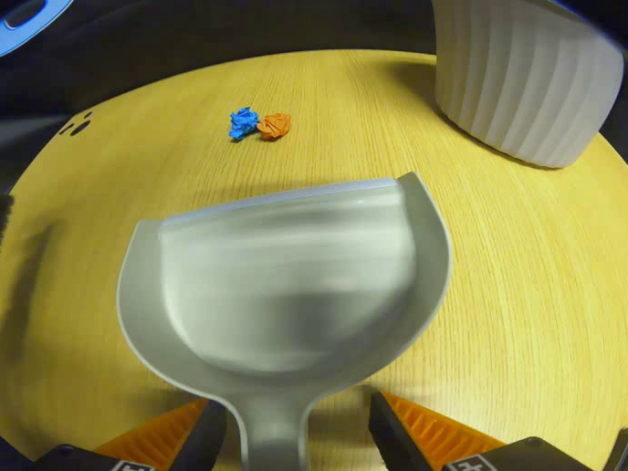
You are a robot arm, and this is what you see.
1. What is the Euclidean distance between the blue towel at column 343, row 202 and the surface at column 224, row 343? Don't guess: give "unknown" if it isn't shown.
unknown
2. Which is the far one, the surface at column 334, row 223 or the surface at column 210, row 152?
The surface at column 210, row 152
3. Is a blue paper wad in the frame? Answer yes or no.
Yes
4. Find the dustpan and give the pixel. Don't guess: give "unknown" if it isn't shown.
column 283, row 279
